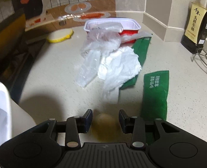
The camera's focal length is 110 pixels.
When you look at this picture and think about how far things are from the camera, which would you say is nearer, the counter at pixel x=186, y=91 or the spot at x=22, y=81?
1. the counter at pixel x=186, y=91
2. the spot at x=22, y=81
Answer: 1
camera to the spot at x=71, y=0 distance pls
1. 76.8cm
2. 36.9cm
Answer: 2
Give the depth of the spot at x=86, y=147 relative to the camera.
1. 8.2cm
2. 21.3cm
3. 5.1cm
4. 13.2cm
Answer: 3
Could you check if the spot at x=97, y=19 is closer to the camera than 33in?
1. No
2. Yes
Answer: 2
